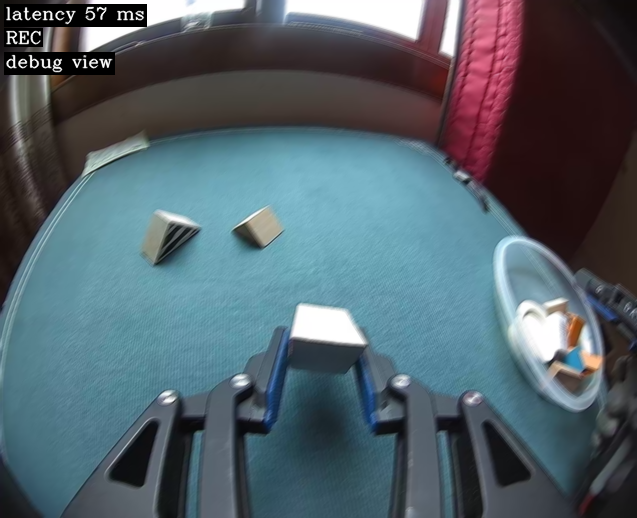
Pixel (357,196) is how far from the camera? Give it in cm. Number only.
28.4
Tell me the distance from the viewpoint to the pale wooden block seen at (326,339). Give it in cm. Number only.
9.5
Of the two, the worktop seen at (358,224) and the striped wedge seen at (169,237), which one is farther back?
worktop
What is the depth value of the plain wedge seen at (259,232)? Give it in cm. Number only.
20.7
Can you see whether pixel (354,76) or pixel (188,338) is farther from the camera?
pixel (354,76)
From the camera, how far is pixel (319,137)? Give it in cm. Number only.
40.8
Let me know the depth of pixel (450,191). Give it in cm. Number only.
34.8
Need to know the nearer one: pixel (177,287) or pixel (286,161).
pixel (177,287)
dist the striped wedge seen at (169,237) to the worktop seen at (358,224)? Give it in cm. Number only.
18.4
